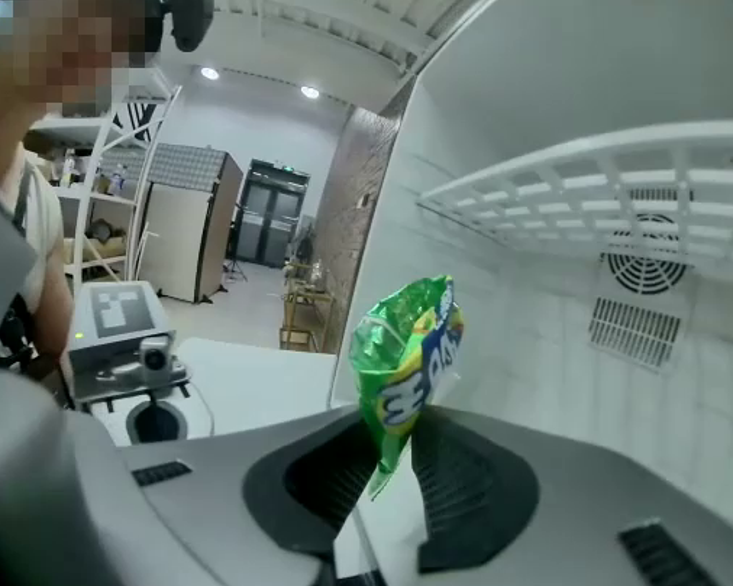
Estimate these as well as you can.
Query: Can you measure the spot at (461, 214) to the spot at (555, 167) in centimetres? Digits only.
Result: 13
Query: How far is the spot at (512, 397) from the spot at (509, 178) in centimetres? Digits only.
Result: 25
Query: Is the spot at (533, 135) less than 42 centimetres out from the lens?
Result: Yep
